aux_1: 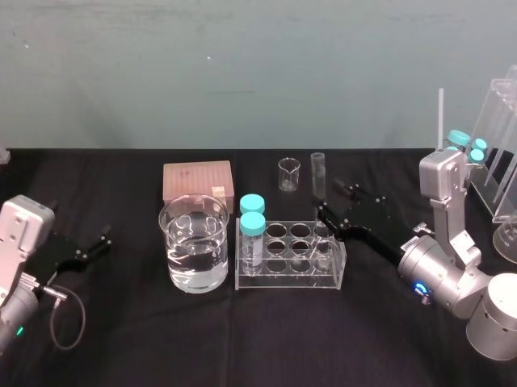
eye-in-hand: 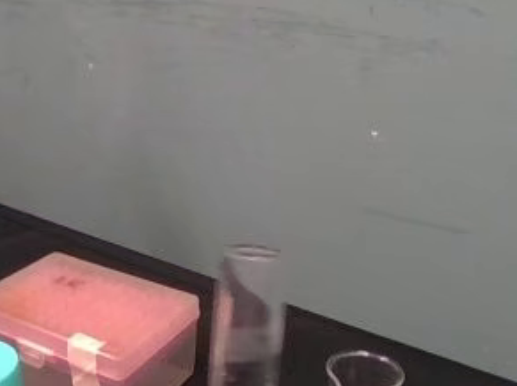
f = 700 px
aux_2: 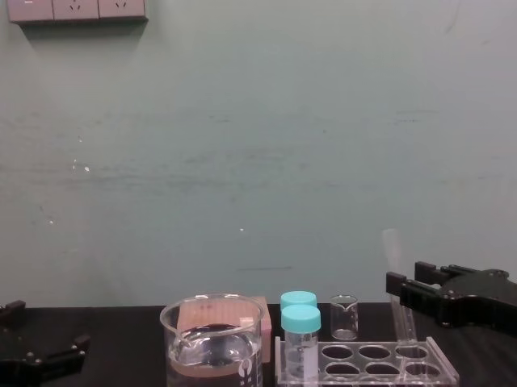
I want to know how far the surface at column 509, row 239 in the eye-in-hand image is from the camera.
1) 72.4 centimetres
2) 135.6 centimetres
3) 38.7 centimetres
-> 1
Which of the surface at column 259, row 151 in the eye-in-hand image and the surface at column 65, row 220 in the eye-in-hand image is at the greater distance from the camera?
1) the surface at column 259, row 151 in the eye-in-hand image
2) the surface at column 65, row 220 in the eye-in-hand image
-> 2
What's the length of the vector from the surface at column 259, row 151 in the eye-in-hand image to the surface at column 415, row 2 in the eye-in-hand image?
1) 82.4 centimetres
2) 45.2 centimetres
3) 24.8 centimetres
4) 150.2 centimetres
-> 3
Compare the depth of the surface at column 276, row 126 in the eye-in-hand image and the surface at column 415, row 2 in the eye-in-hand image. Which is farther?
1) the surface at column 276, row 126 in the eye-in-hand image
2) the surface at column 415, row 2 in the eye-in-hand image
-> 1
